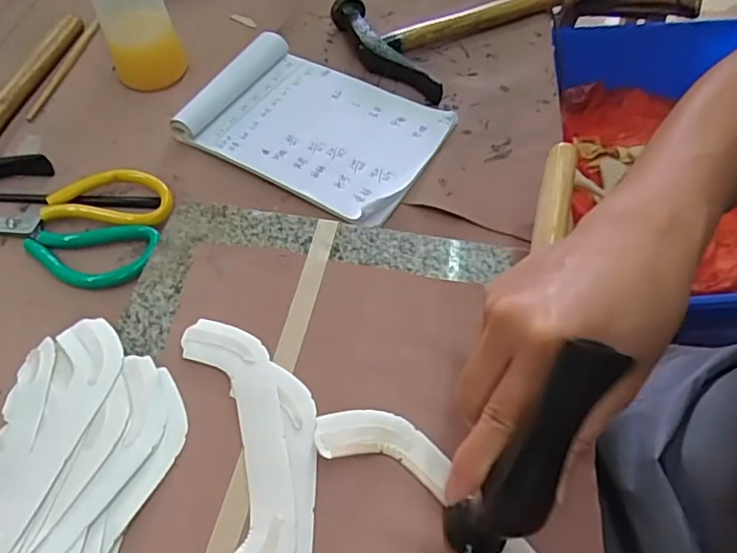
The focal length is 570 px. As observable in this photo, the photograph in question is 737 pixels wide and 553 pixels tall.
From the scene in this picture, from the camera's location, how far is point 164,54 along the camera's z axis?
519 millimetres

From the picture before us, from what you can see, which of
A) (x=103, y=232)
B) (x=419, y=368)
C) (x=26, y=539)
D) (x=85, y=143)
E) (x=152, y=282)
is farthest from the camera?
(x=85, y=143)

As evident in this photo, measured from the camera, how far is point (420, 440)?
32.1 centimetres

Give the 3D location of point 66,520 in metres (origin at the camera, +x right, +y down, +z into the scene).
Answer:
(-0.151, 0.122, 0.277)

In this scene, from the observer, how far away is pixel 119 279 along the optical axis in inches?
16.03

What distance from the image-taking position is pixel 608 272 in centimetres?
24.3

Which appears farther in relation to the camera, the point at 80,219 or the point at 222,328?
the point at 80,219

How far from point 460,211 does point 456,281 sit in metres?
0.079

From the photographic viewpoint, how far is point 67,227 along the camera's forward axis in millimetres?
429

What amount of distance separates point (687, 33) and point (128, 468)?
1.033 metres

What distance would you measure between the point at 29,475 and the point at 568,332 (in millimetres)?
275

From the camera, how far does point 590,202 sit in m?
0.804

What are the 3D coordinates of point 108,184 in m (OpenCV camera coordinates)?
(-0.210, -0.074, 0.448)

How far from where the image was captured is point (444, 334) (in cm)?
35.8

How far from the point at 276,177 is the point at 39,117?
241 mm

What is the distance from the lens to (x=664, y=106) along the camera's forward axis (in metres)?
0.980

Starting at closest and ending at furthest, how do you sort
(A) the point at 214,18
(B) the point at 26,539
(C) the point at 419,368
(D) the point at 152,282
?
(B) the point at 26,539 < (C) the point at 419,368 < (D) the point at 152,282 < (A) the point at 214,18

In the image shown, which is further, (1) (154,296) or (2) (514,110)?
(2) (514,110)

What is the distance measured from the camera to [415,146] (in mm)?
478

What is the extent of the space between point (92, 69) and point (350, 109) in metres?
0.265

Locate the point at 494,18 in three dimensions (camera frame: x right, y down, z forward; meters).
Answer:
(0.123, -0.254, 0.570)

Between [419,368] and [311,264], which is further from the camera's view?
[311,264]

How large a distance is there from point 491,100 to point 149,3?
1.019 ft
